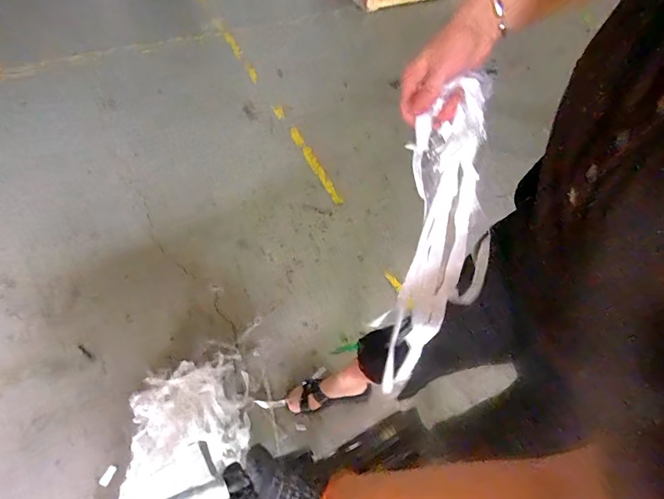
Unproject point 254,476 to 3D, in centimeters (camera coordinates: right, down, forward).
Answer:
(-7.6, 22.3, 40.3)

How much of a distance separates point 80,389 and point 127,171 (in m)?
0.927

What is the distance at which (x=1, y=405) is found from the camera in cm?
104.7

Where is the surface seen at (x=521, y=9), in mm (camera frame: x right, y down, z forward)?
(187, -237, 406)

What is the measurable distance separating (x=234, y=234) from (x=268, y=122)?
2.048ft

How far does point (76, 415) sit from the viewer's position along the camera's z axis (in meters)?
1.139

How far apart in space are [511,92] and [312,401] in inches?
36.88

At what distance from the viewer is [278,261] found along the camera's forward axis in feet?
4.815

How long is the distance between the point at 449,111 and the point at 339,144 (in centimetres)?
139.0

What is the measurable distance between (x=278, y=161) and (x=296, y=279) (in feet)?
1.826

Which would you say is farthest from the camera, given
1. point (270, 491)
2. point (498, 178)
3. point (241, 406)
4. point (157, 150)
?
point (157, 150)

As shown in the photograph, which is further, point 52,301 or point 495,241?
point 52,301

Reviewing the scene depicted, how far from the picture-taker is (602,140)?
0.411 m

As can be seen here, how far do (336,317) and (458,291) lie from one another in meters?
0.871

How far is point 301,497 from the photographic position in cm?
37.3

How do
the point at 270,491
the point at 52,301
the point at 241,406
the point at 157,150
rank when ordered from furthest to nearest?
the point at 157,150 > the point at 52,301 > the point at 241,406 > the point at 270,491

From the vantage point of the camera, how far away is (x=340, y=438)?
108.1cm

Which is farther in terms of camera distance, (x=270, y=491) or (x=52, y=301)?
(x=52, y=301)

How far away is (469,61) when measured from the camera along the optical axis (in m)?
0.425

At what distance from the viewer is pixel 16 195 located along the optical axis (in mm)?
1564

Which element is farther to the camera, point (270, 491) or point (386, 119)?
point (386, 119)

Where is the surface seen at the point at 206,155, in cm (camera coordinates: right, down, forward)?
(-53.0, -39.5, 172.7)

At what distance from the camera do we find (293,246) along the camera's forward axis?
146.4 centimetres
